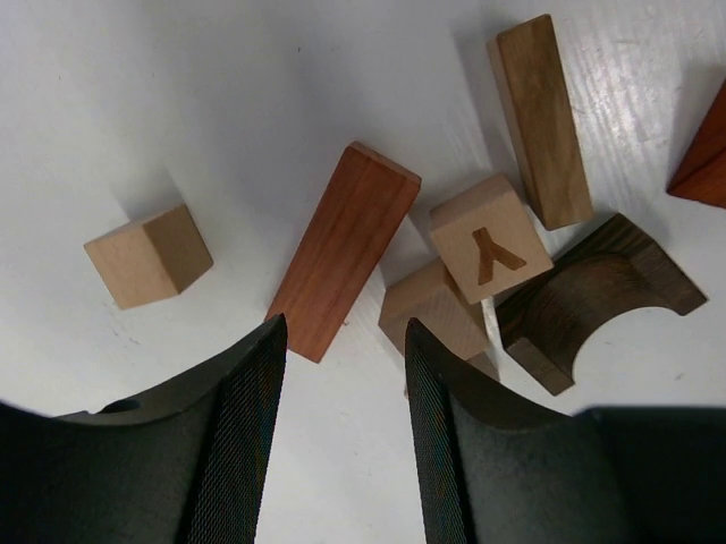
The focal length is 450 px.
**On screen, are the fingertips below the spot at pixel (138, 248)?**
Yes

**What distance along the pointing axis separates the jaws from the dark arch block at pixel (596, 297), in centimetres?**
1.5 centimetres

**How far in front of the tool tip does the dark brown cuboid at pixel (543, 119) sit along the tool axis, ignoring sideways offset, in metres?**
0.034 metres

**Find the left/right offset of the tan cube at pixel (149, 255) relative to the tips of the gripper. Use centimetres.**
Left: 7.4 centimetres

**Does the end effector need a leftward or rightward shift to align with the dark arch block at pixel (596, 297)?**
Right

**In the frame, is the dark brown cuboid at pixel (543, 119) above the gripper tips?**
Yes

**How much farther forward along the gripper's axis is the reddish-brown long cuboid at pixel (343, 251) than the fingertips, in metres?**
0.033 metres

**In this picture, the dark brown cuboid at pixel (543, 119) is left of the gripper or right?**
Right

